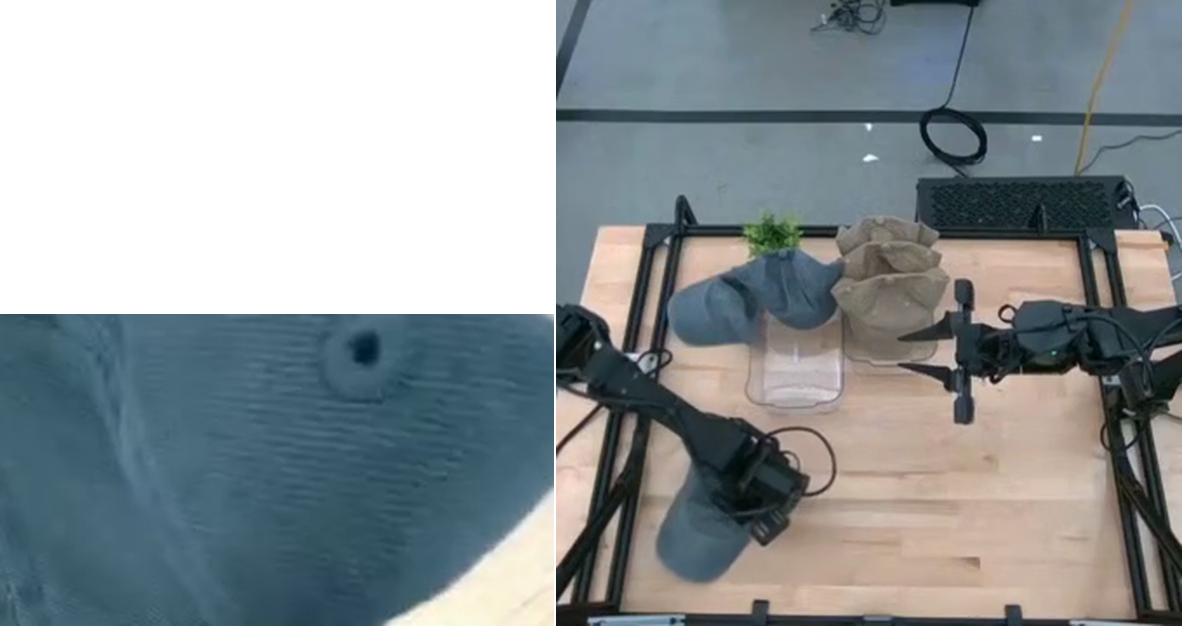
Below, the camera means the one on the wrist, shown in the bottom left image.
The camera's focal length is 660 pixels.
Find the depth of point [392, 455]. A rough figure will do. Roughly 8 cm.
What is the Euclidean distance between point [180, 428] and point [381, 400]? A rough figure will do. Somewhere around 3 cm.
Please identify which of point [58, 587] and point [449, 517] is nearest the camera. Point [449, 517].
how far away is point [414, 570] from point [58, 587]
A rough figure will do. Best guess: 8 cm.
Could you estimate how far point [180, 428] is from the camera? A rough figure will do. Roughly 9 cm.
